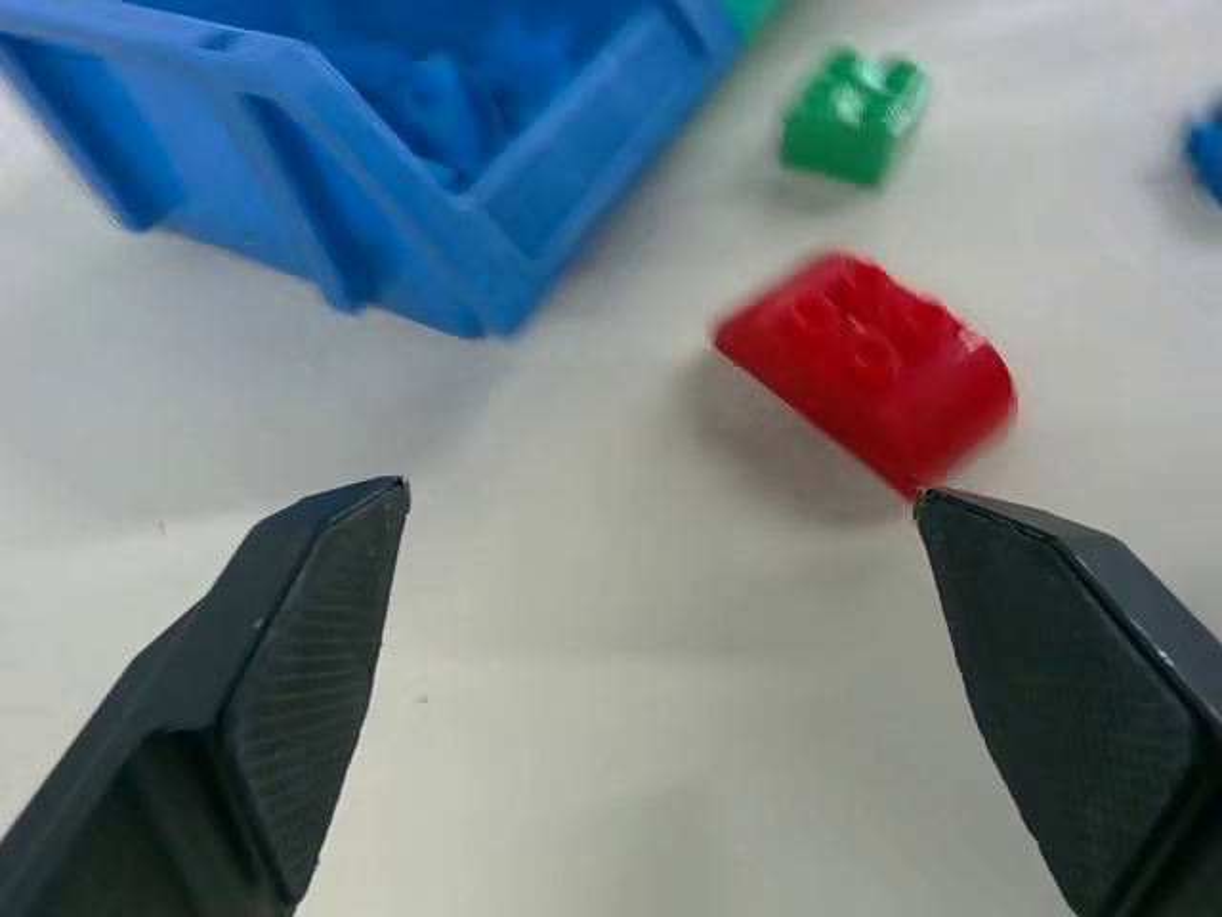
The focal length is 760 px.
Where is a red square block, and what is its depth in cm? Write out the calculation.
Location: (863, 354)
Edge pixels: (777, 286), (978, 444)
Apparent span = √((978 - 777)² + (444 - 286)²) = 256 px
Actual span ≈ 5.7 cm
Depth = focal length × actual span / apparent span = 760 × 5.7 / 256 = 16.9 cm
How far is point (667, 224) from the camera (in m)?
0.217
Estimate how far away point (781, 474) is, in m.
0.161
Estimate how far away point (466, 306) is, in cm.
19.1
